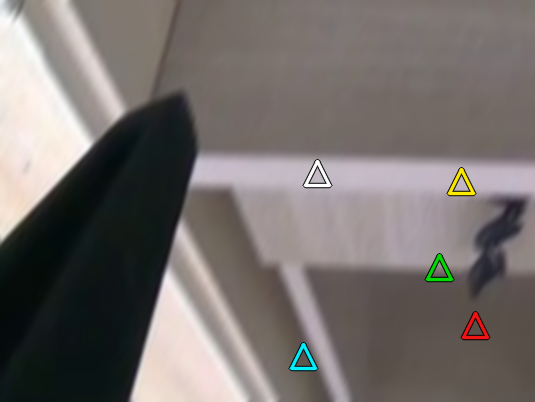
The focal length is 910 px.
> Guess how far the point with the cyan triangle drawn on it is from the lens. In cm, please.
85.1 centimetres
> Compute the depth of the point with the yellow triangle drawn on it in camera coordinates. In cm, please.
42.2 centimetres
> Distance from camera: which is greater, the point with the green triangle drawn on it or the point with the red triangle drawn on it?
the point with the red triangle drawn on it
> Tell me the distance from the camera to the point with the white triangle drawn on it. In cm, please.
43.5 centimetres
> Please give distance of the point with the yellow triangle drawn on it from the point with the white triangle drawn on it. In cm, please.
6.8 centimetres
